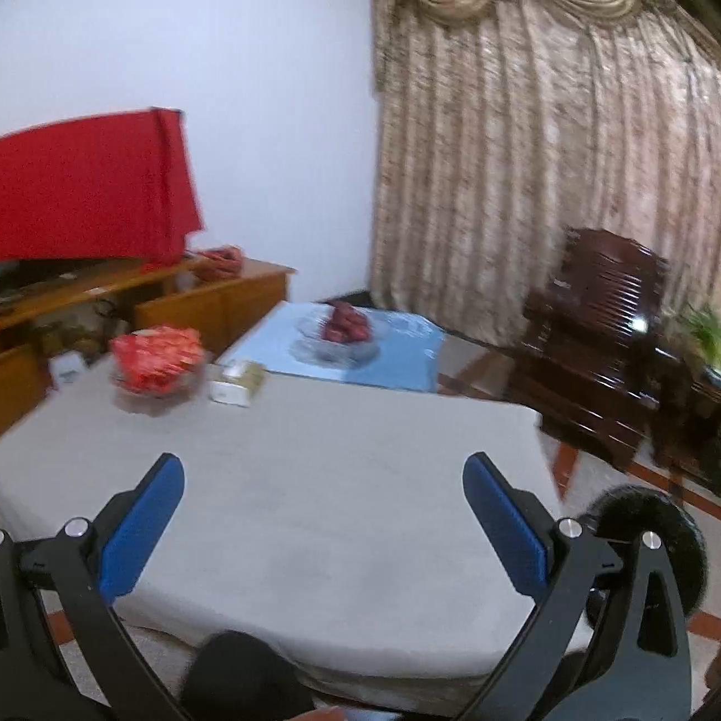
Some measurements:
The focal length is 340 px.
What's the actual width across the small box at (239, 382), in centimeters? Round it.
Looks like 11 cm.
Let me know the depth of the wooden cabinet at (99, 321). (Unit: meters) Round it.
Close to 1.40 m.
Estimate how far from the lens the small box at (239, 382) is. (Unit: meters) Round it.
It's about 0.73 m away.
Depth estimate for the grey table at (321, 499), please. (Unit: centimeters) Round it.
Somewhere near 52 cm.
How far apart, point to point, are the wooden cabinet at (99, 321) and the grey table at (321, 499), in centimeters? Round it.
approx 147 cm
